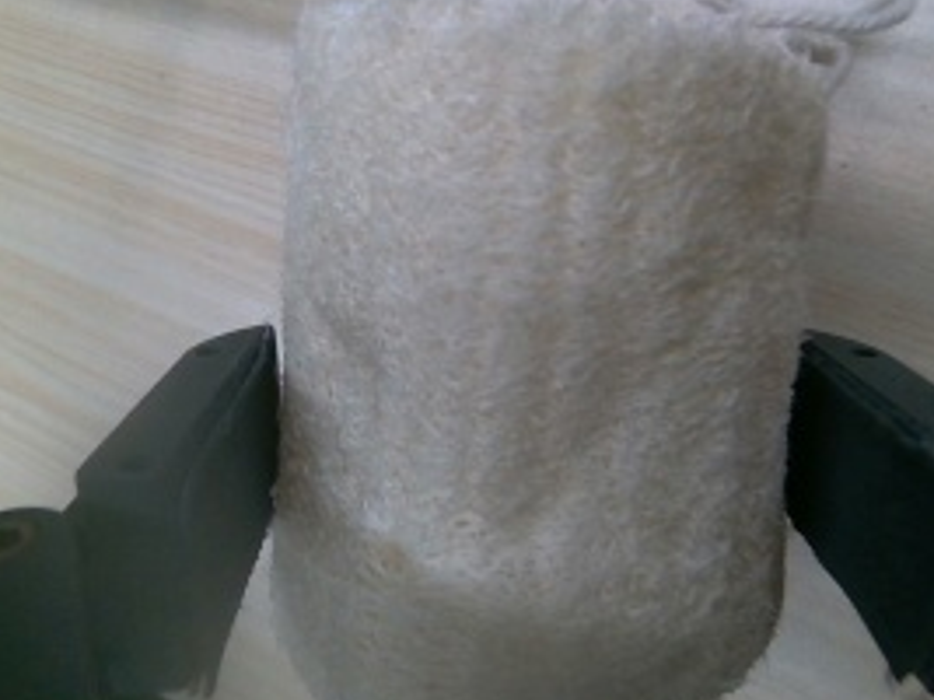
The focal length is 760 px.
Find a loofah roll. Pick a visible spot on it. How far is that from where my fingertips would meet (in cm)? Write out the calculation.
Where the fingertips would meet: at (517, 372), depth ≈ 11.2 cm
Loofah roll: at (557, 148), depth ≈ 6.4 cm
Ahead = object depth - fingertip depth = 6.4 - 11.2 = -4.8 cm
Right of the fingertips ≈ 0.0 cm
Down from the fingertips ≈ -2.2 cm
Distance = √(ahead² + right² + down²) = √((-4.8)² + 0.0² + (-2.2)²) = 5.3 cm
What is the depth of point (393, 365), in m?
0.073
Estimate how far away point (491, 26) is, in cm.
6.3
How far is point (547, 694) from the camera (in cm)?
7.6
